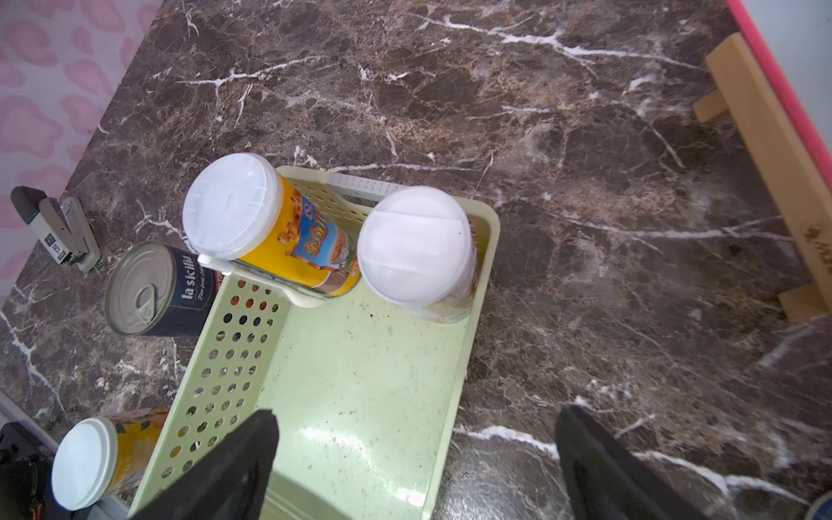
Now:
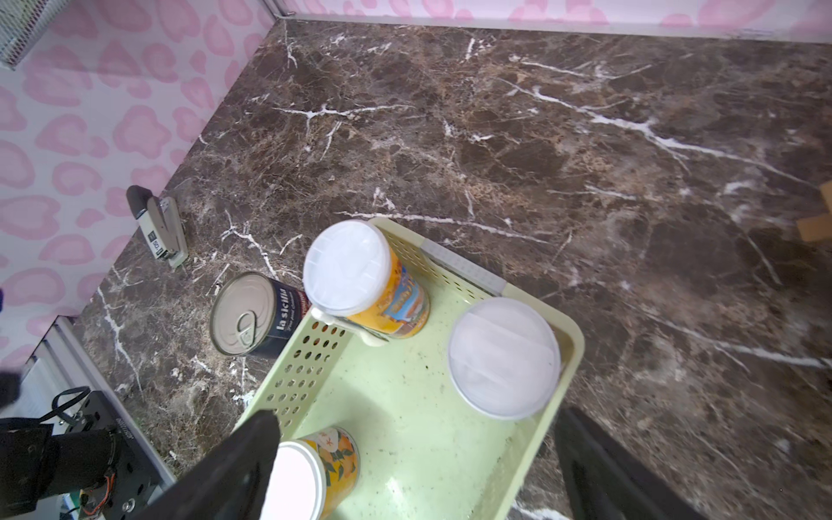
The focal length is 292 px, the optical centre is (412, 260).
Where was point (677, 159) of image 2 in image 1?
[584, 66]
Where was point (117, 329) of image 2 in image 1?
[28, 352]
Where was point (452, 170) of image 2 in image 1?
[371, 115]
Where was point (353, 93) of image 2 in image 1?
[262, 52]
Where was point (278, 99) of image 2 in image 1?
[182, 71]
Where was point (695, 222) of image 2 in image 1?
[605, 123]
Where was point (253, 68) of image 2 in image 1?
[150, 43]
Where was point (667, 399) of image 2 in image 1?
[594, 296]
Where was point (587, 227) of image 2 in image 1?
[507, 146]
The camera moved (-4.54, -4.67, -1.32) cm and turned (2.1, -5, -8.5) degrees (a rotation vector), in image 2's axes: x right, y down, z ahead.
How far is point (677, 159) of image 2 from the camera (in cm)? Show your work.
Match in image 1: (584, 66)
Lens distortion: small, but non-square pixels can throw off triangulation
Estimated depth ≈ 29.4 cm
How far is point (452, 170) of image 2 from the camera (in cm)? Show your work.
Match in image 1: (371, 115)
Lens distortion: small, but non-square pixels can throw off triangulation
Estimated depth ≈ 37.4 cm
